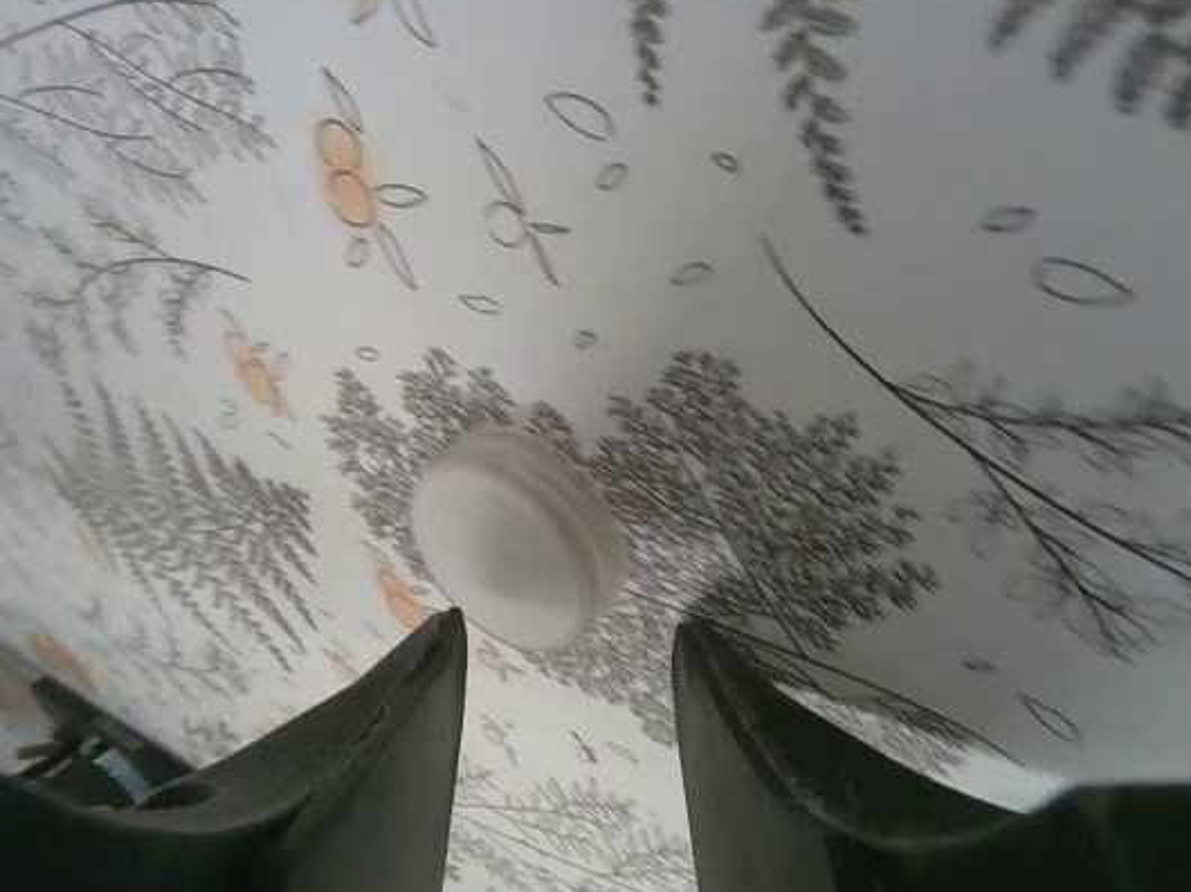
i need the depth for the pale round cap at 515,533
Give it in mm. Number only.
151
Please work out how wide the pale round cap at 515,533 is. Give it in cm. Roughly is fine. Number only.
4
